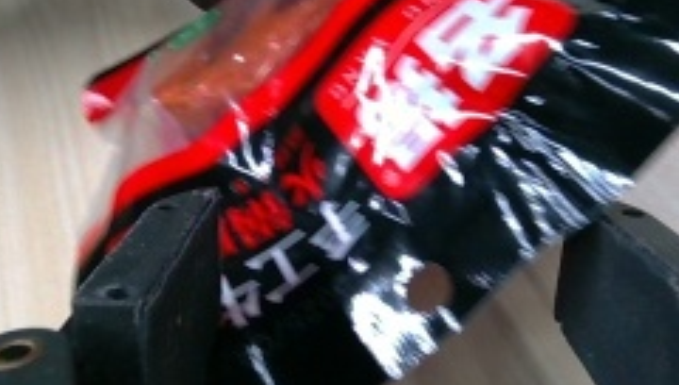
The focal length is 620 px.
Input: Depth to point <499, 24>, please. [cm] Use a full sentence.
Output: The z-distance from the camera to point <499, 24> is 9.5 centimetres.
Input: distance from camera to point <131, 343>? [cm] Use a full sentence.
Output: Along the camera's viewing axis, point <131, 343> is 6.4 centimetres out.
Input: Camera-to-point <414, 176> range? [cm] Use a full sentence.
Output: Seen from the camera, point <414, 176> lies at a depth of 9.5 centimetres.
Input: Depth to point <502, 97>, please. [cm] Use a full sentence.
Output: Point <502, 97> has a depth from the camera of 9.1 centimetres.
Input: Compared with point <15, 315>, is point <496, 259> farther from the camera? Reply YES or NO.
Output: NO
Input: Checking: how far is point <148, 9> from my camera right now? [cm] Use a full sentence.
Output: In camera coordinates, point <148, 9> has a depth of 22.2 centimetres.
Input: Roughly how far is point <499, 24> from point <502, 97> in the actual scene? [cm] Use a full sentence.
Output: In the real scene, point <499, 24> and point <502, 97> are separated by 1.3 centimetres, point to point.
